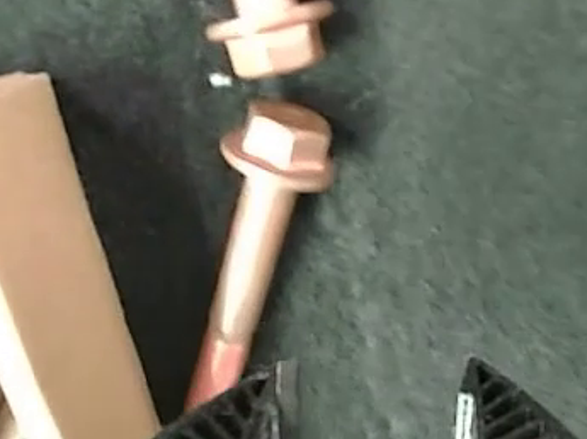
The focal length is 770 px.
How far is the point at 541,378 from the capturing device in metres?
0.158

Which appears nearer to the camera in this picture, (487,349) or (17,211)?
(17,211)

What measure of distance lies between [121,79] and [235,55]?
28 millimetres

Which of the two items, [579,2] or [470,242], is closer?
[579,2]

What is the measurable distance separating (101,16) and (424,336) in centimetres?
8.8

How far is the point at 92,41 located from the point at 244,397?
0.072 meters

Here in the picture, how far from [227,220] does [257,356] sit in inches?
1.31

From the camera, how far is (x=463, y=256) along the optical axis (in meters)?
0.149

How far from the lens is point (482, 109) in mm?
136

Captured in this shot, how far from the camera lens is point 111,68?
14.7 cm

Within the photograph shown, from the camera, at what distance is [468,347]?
0.158 meters

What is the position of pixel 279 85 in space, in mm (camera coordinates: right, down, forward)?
(-2, -24, 141)

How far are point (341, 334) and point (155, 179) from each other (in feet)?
0.163

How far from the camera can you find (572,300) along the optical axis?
14.9 cm

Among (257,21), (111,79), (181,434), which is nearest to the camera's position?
(181,434)

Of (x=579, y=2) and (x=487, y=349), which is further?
(x=487, y=349)

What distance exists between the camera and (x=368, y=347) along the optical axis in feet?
0.535

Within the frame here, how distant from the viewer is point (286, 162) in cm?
13.5

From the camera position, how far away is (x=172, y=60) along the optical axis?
0.471ft

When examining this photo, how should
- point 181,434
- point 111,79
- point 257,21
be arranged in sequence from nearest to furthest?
point 181,434 → point 257,21 → point 111,79

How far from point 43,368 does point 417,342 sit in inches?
2.89

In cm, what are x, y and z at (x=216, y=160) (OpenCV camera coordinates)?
(-1.5, -1.1, 15.0)

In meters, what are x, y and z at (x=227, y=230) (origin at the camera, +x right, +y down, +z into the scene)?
(-0.013, 0.002, 0.156)
